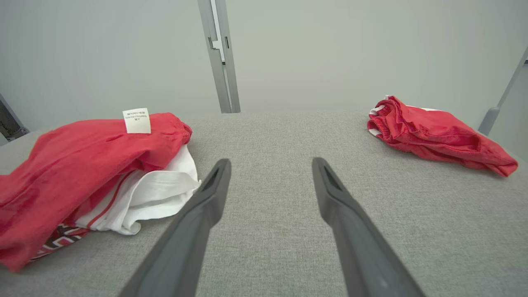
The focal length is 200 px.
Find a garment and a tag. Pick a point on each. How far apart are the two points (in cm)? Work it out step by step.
Garment: pixel (87, 153), depth ≈ 19.4 cm
Tag: pixel (136, 116), depth ≈ 23.6 cm
Offset across the image ≈ 4.8 cm
Depth offset = 23.6 - 19.4 = 4.2 cm
Distance = √(offset across the image² + depth offset²) = √(4.8² + 4.2²) = 6.4 cm
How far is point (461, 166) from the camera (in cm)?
26.9
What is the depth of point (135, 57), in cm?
71.6
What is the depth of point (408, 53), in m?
0.64
